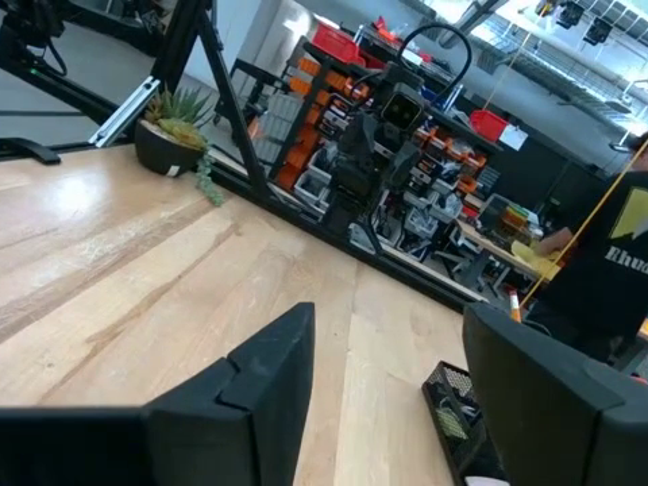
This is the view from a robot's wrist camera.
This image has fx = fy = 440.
the spot at (x=309, y=258)/the spot at (x=405, y=263) farther from lens:
The spot at (x=405, y=263).
camera-to-spot at (x=112, y=153) distance:
65 cm.
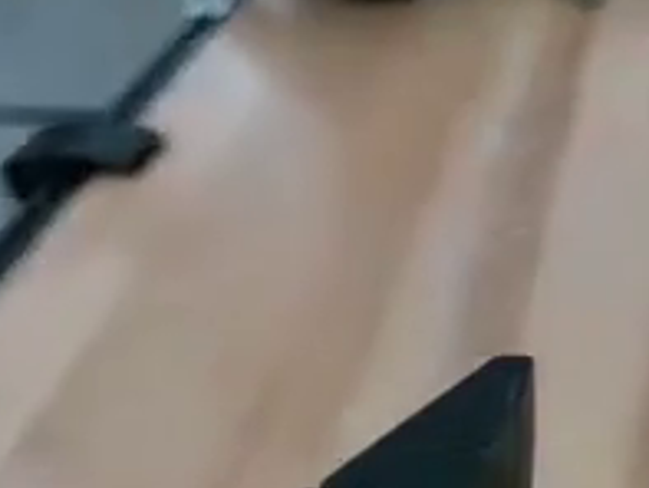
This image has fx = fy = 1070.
the spot at (x=327, y=291)/the spot at (x=57, y=199) farther from lens:
The spot at (x=57, y=199).
camera-to-spot at (x=456, y=337) distance:
33 cm.
